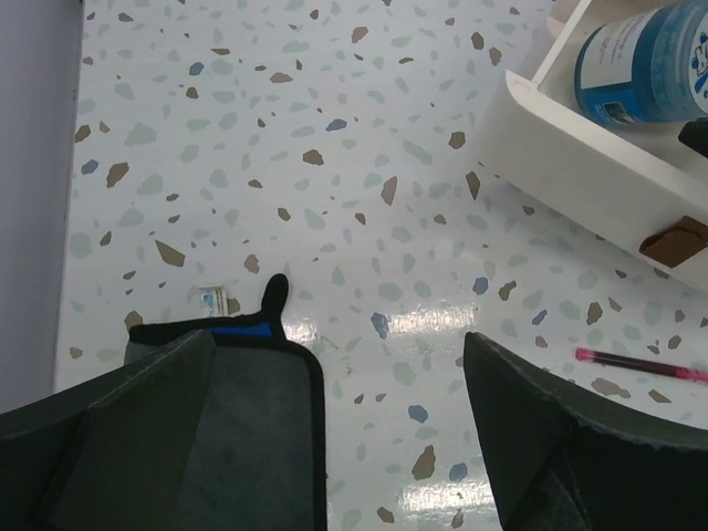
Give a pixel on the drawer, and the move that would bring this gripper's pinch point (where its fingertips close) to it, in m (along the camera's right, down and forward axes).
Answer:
(597,188), offset (0.147, -0.072, 0.102)

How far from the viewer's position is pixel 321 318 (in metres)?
0.347

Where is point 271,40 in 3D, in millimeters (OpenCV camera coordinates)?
(-86, -220, 412)

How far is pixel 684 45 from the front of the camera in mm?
230

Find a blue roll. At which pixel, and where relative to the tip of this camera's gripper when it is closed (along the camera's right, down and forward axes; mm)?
(653, 55), offset (173, -144, 92)

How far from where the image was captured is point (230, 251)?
35.9cm

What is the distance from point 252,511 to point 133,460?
24.8 centimetres

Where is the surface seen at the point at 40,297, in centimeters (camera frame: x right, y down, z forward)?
(-26.0, 2.3, 34.5)

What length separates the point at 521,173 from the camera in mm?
282

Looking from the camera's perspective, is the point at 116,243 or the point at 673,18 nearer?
the point at 673,18

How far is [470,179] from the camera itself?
380 millimetres

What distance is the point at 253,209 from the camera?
1.208 feet

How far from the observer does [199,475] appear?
1.014ft

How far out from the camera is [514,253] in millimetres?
364

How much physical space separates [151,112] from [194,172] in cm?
7.5

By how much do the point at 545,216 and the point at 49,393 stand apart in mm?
428

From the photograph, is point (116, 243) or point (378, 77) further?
point (378, 77)

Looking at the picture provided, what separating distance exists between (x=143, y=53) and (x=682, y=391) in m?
0.555

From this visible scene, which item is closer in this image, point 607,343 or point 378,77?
point 607,343
